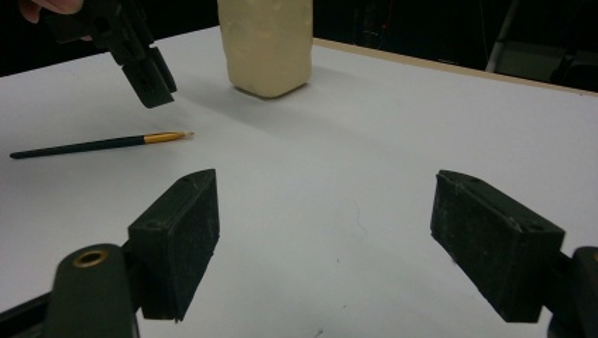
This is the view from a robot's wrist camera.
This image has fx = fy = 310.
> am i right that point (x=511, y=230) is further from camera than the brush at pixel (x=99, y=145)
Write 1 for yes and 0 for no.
0
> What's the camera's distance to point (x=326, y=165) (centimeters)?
24.3 cm
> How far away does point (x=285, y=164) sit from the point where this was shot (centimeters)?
24.6 cm
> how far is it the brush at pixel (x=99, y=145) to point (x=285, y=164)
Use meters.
0.165 m
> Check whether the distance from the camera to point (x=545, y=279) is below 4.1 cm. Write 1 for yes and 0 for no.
0
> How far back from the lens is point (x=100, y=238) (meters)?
0.188 m
